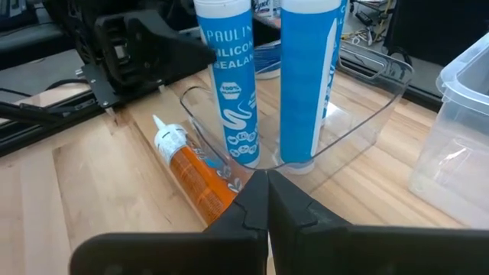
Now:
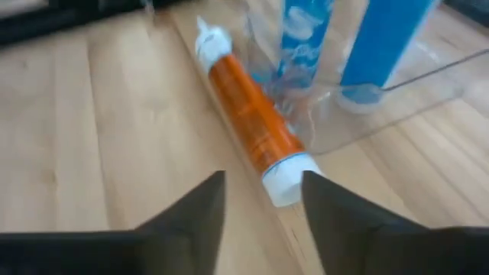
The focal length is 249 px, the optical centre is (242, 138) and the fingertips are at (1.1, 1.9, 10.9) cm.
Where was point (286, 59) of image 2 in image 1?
[231, 144]
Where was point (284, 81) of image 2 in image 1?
[233, 162]
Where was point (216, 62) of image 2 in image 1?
[175, 153]
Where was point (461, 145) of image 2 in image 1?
[383, 185]
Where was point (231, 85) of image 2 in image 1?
[190, 173]
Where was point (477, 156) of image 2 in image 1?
[397, 193]
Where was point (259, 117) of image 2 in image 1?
[215, 196]
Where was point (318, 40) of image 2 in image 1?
[252, 127]
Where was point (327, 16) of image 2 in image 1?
[253, 110]
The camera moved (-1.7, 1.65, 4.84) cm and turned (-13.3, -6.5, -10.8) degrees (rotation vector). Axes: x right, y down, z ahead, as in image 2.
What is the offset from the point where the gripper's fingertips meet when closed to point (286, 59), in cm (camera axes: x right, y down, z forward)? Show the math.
In image 1: (231, 144)
Lens distortion: small
Corrected for the turn = (231, 144) rotated by (13.3, 6.5, 10.8) degrees = (264, 86)
Shift in y = 86 − 59 = 27 px
Pixels from centre = 86 − 138 = -52 px
Depth = (focal length × move down − pixels from centre × move ahead) / shift = (249 × 1.65 − (-52) × 4.84) / 27 = (410.85 − (-251.68)) / 27 = 662.53 / 27 = 24.5 cm
Right of the camera = (x − centre x) × depth / focal length = (286 − 242) × 24.5 / 249 = 4.3 cm
Down from the camera = (y − centre y) × depth / focal length = (59 − 138) × 24.5 / 249 = -7.8 cm
Offset = (right, down, depth) − fingertips = (4.3, -7.8, 24.5) − (1.1, 1.9, 10.9) = (3.2, -9.7, 13.6) cm
Between the fingers? no
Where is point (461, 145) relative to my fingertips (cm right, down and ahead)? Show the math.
In image 1: (383, 185)
Lens distortion: small
Corrected for the turn = (383, 185) rotated by (13.3, 6.5, 10.8) degrees = (411, 157)
Shift in x = 411 − 461 = -50 px
Pixels from centre = 411 − 242 = 169 px
Depth = (focal length × move right − pixels from centre × move ahead) / shift = (249 × (-1.7) − 169 × 4.84) / (-50) = (-423.3 − 817.96) / (-50) = -1241.26 / (-50) = 24.8 cm
Right of the camera ≈ 22.1 cm
Down from the camera ≈ 0.7 cm
Offset = (right, down, depth) − fingertips = (22.1, 0.7, 24.8) − (1.1, 1.9, 10.9) = (21.0, -1.2, 13.9) cm
Between the fingers? no
